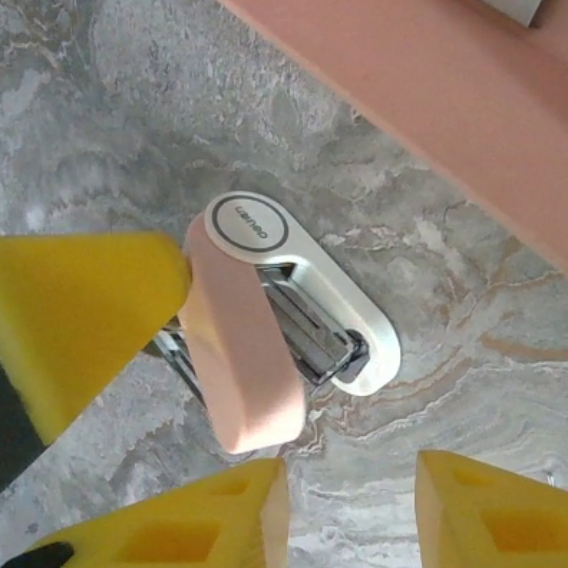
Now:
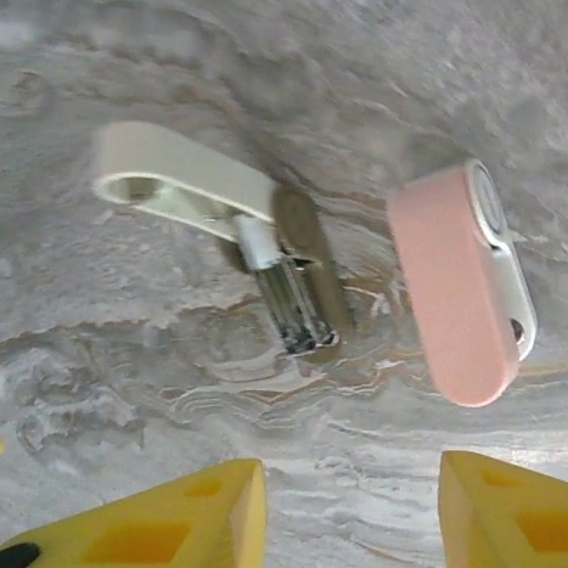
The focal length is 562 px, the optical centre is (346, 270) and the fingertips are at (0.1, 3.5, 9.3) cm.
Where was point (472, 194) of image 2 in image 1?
[208, 227]
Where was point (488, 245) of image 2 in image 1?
[270, 268]
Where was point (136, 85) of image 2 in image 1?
[92, 222]
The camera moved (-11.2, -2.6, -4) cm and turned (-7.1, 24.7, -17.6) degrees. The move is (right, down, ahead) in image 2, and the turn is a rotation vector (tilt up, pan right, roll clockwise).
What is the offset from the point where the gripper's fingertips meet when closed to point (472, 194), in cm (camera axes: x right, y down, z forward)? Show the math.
Same point in image 1: (208, 227)
Lens distortion: small
With the camera's turn undone = (208, 227) rotated by (7.1, -24.7, 17.6) degrees = (-65, 43)
Disparity in x = -65 − 472 = -537 px
Pixels from centre = -65 − 346 = -411 px
Depth = (focal length × move right − pixels from centre × move ahead) ÷ disparity = (562 × (-11.2) − (-411) × (-4)) ÷ (-537) = (-6294.4 − 1644) ÷ (-537) = -7938.4 ÷ (-537) = 14.8 cm
Right of the camera = (x − centre x) × depth ÷ focal length = (472 − 346) × 14.8 ÷ 562 = 3.3 cm
Down from the camera = (y − centre y) × depth ÷ focal length = (194 − 270) × 14.8 ÷ 562 = -2.0 cm
Offset = (right, down, depth) − fingertips = (3.3, -2.0, 14.8) − (0.1, 3.5, 9.3) = (3.2, -5.5, 5.5) cm
If I closed now, would that point be between the fingertips? no
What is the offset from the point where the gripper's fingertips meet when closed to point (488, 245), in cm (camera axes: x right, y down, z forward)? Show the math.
Same point in image 1: (270, 268)
Lens distortion: small
With the camera's turn undone = (270, 268) rotated by (7.1, -24.7, 17.6) degrees = (8, 122)
Disparity in x = 8 − 488 = -480 px
Pixels from centre = 8 − 346 = -338 px
Depth = (focal length × move right − pixels from centre × move ahead) ÷ disparity = (562 × (-11.2) − (-338) × (-4)) ÷ (-480) = (-6294.4 − 1352) ÷ (-480) = -7646.4 ÷ (-480) = 15.9 cm
Right of the camera = (x − centre x) × depth ÷ focal length = (488 − 346) × 15.9 ÷ 562 = 4.0 cm
Down from the camera = (y − centre y) × depth ÷ focal length = (245 − 270) × 15.9 ÷ 562 = -0.7 cm
Offset = (right, down, depth) − fingertips = (4.0, -0.7, 15.9) − (0.1, 3.5, 9.3) = (3.9, -4.2, 6.6) cm
If I closed now, would that point be between the fingertips? no
